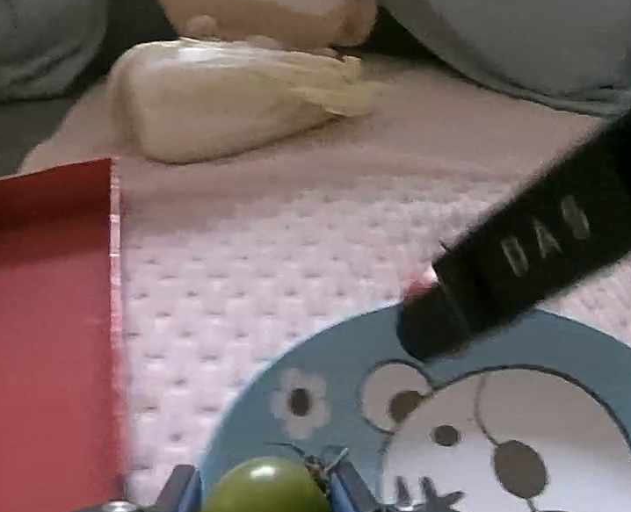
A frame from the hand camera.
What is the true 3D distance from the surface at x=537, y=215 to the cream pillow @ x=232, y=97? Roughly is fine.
14 in
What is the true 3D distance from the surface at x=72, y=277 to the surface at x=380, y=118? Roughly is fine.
11 in
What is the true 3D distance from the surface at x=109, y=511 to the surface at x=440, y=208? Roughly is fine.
12 in
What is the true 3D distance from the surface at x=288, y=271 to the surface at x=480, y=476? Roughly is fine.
6 in
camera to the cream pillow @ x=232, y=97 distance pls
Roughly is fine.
17 in
